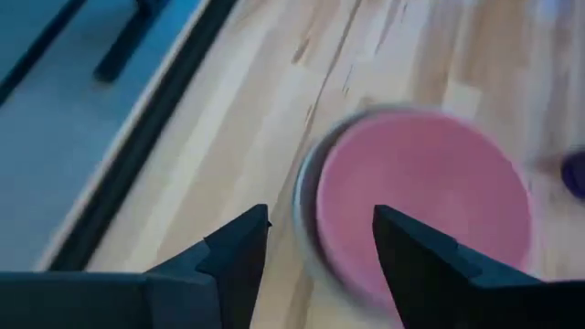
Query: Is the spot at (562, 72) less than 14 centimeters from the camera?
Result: no
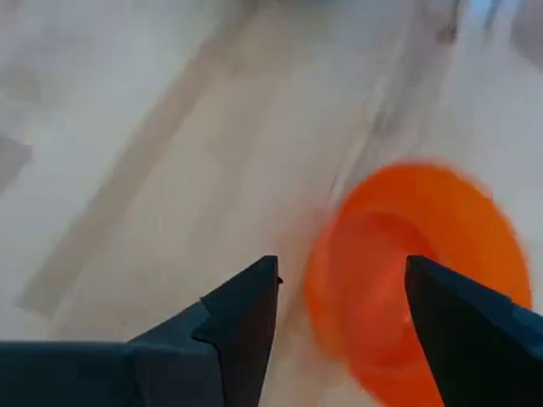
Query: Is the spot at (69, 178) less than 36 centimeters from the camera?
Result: yes
